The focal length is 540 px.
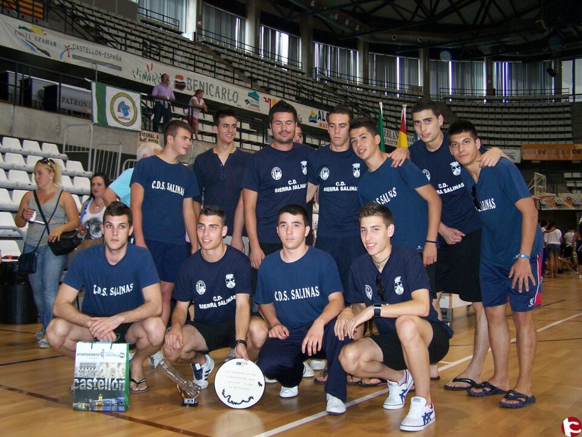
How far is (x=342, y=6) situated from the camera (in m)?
20.5

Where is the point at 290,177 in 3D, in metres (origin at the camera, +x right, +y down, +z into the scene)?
(0.00, -0.31, 4.11)

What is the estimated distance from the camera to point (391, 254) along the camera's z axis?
317cm

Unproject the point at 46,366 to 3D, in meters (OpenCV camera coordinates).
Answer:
(-1.90, 1.15, 4.23)

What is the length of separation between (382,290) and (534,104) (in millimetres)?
28366

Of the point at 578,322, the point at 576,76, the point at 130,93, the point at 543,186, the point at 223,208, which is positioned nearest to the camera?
the point at 223,208

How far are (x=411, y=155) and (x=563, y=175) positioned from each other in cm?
2470

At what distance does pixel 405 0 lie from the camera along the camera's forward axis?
78.2 feet

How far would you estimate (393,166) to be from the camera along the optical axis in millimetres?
3629

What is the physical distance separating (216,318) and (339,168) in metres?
1.37

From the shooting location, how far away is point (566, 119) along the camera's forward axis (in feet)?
89.3

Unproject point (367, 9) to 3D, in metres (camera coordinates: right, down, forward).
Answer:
(3.45, -9.40, 24.47)

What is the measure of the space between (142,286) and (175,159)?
47.9 inches

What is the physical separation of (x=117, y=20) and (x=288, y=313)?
49.1 ft

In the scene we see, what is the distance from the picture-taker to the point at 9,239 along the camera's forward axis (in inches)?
298

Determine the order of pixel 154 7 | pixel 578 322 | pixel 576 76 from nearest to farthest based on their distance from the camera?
pixel 578 322 < pixel 154 7 < pixel 576 76

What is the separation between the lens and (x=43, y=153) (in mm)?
9336

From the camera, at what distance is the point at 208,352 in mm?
3629

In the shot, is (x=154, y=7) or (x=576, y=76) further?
(x=576, y=76)

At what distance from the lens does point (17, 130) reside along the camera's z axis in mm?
9539

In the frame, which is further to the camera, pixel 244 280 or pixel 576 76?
pixel 576 76

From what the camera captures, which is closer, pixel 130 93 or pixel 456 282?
pixel 456 282

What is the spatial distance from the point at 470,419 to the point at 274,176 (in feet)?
6.95
